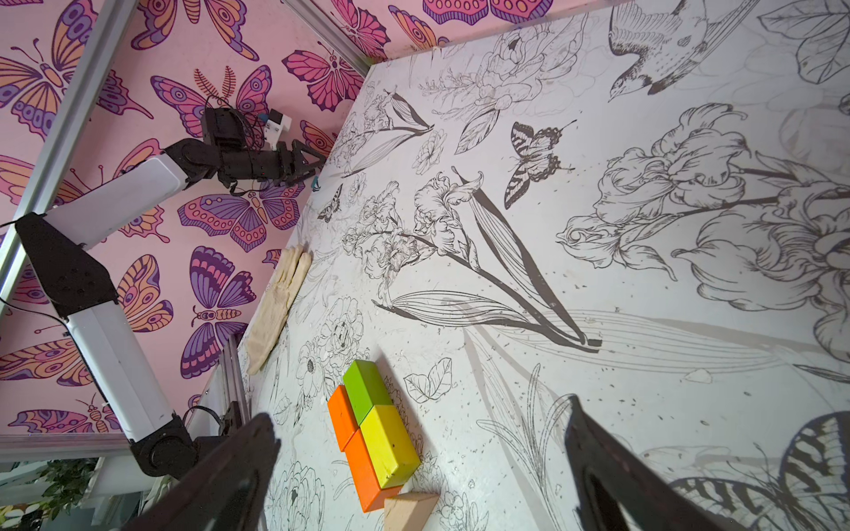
Tell me if the yellow brick located at x=394, y=456 is wider than 30 millimetres.
[a] No
[b] Yes
Answer:
b
how far is it the yellow brick located at x=394, y=456 to the green block located at x=364, y=384
[a] 167 millimetres
[b] 78 millimetres
[c] 37 millimetres
Answer:
b
Which of the green block located at x=364, y=384 and the yellow brick located at x=394, y=456 is at the front, depth-wise?
[a] the yellow brick
[b] the green block
Answer:
a
